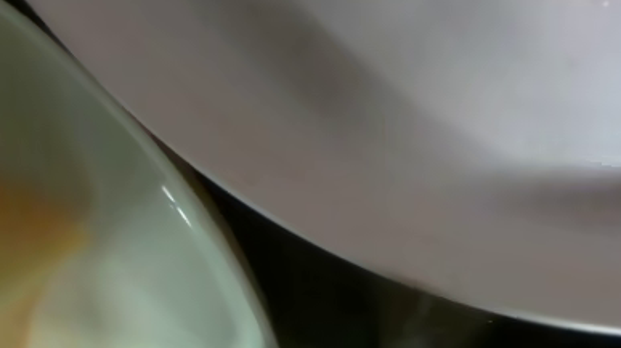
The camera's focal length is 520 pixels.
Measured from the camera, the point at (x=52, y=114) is 4 inches away.
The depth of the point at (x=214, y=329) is 4 inches.
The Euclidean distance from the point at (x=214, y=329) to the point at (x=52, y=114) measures 2 inches.
